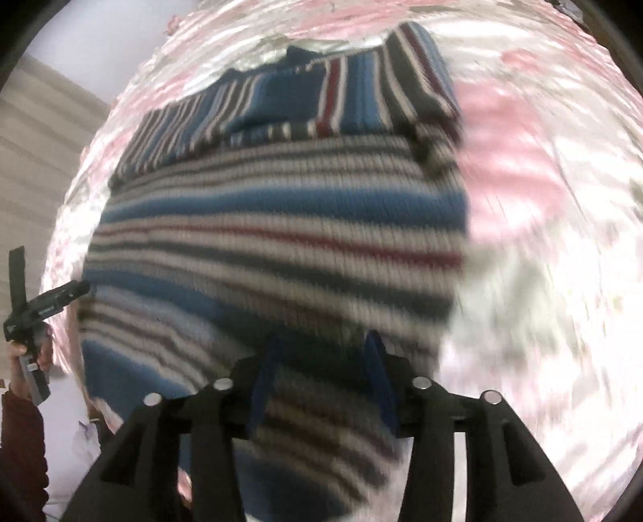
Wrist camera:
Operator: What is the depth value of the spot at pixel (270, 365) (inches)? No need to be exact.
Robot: It's roughly 4 inches from the lens.
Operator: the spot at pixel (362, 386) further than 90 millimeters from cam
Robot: yes
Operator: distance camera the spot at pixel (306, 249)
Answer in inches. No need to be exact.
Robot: I'd estimate 7 inches.
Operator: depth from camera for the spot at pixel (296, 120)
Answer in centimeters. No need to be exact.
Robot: Depth: 21 centimeters.
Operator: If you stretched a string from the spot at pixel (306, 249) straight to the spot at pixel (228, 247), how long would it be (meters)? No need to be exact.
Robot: Best guess: 0.07 meters.
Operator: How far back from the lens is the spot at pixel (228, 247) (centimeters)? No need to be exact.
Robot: About 20 centimeters from the camera.
